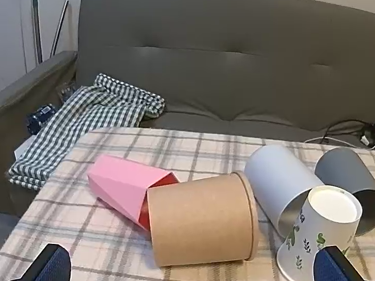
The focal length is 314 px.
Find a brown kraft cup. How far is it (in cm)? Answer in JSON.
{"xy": [203, 226], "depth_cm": 24.4}
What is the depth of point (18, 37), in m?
1.17
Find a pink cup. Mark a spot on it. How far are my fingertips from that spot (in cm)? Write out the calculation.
Where the fingertips would meet: at (190, 242), depth ≈ 13.1 cm
Pink cup: at (129, 184), depth ≈ 30.1 cm
Forward = object depth - fingertip depth = 30.1 - 13.1 = 17.0 cm
Right of the fingertips ≈ -5.9 cm
Down from the fingertips ≈ -1.2 cm
Total distance = sqrt(forward^2 + right^2 + down^2) = sqrt(17.0^2 + (-5.9)^2 + (-1.2)^2) = 18.0 cm
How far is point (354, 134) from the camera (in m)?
0.98
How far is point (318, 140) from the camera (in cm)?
93.1
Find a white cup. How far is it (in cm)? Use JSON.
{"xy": [282, 186], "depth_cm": 30.3}
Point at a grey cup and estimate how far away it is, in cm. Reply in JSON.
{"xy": [353, 181], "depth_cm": 30.5}
